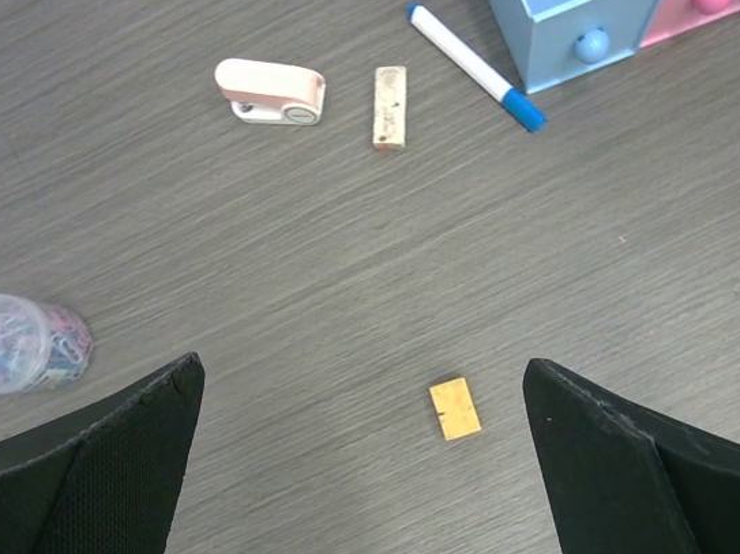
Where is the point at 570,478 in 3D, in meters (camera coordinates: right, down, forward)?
(0.044, 0.044, 0.113)

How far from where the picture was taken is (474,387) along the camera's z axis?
1.045ft

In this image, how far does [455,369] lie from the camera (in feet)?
1.057

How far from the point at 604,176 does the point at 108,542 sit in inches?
12.81

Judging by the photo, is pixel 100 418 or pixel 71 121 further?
pixel 71 121

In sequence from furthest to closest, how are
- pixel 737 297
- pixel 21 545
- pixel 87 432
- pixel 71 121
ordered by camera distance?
pixel 71 121, pixel 737 297, pixel 87 432, pixel 21 545

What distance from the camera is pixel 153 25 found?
405 millimetres

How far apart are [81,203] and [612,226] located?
360mm

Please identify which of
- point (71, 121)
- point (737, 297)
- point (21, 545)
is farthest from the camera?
point (71, 121)

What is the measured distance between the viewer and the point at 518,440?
0.309m

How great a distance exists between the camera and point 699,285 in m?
0.310

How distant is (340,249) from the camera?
0.348m

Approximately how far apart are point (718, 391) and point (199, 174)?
0.354 m

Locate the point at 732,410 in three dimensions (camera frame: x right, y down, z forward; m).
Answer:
(0.206, 0.076, 0.294)

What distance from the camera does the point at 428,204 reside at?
34.5 cm

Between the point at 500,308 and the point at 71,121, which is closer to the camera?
the point at 500,308

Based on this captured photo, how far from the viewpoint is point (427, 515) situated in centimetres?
30.8

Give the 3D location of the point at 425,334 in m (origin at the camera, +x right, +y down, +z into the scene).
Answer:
(0.035, 0.035, 0.329)

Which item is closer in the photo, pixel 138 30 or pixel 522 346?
pixel 522 346

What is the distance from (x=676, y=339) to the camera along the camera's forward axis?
30.6 centimetres

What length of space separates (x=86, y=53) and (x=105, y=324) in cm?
20.8

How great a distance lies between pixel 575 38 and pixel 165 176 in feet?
0.907

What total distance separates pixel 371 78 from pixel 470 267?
148mm
